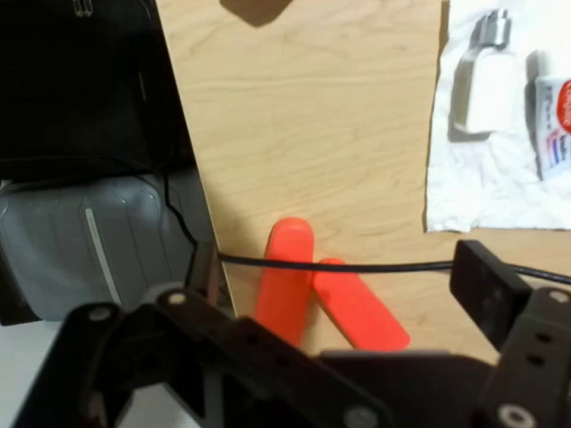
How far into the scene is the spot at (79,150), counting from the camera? around 840mm
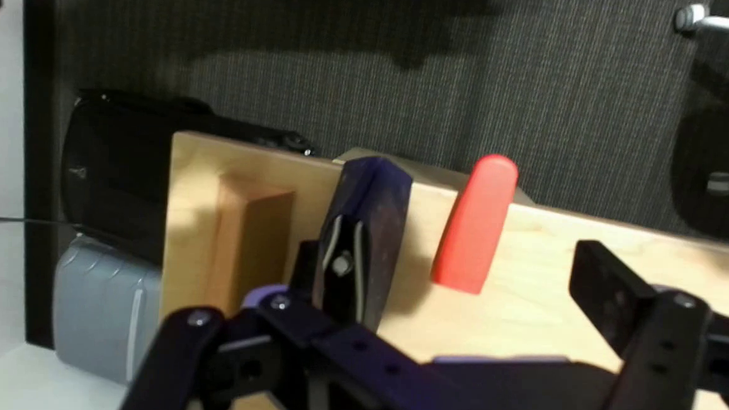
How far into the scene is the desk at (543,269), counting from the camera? around 387mm
